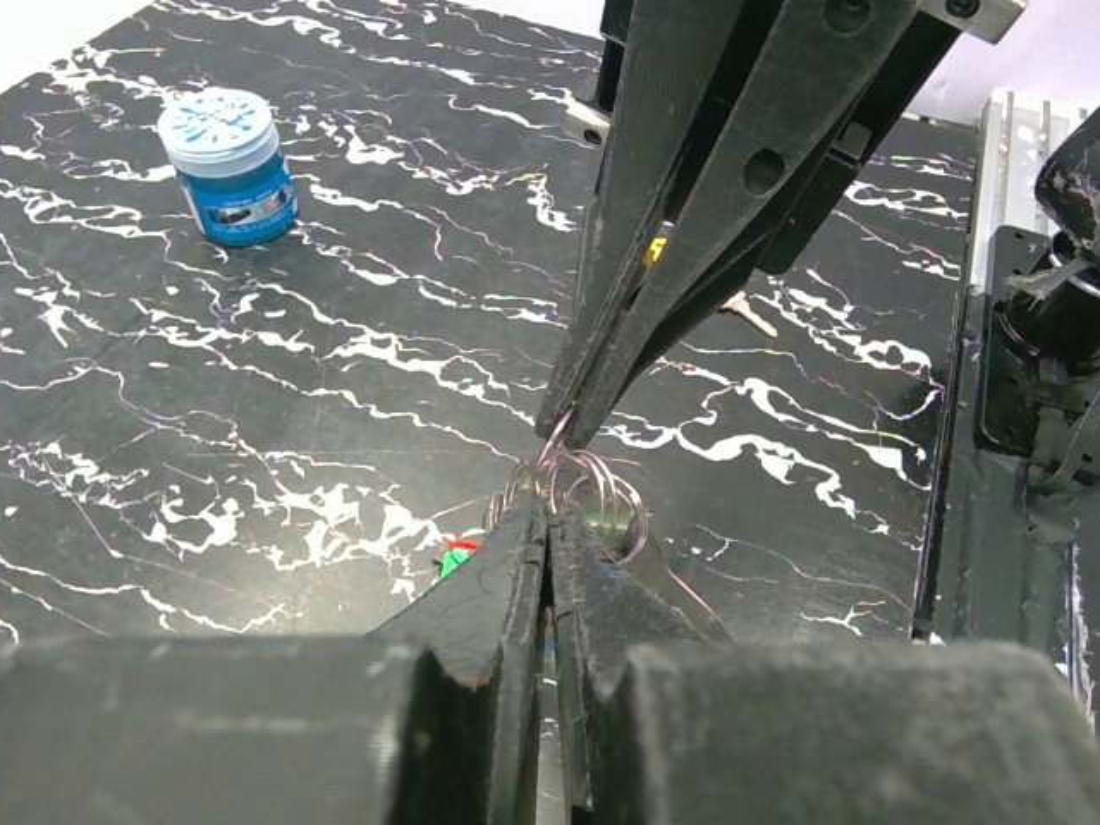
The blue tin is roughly 6.2 centimeters across.
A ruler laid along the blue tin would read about 9.4 centimeters.
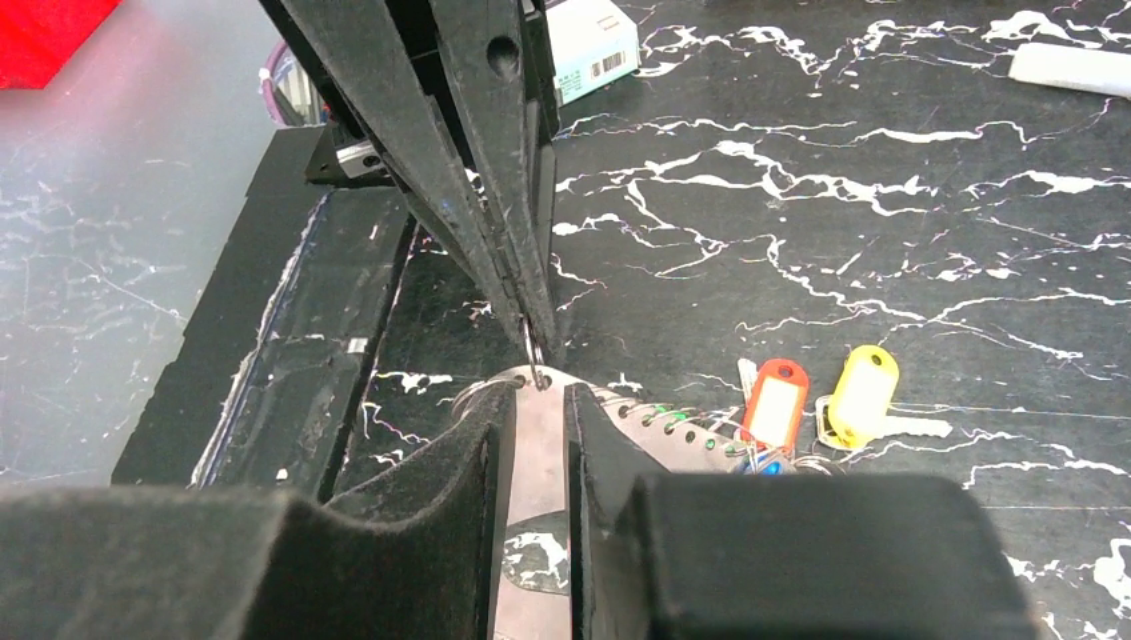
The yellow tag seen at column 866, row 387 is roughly 2.3 centimeters across.
